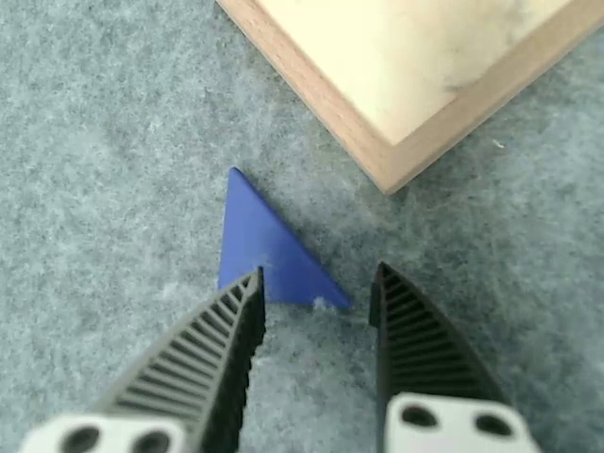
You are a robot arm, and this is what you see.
the grey carpet at (94,142) observed depth	17.6cm.
depth to the point at (220,300)	11.3cm.
depth reading for the point at (301,190)	15.1cm.
small blue triangle in view	1.
sensor-to-wooden tray at (415,151) distance	12.7cm.
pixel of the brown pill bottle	No brown pill bottle visible.
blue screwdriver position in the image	No blue screwdriver visible.
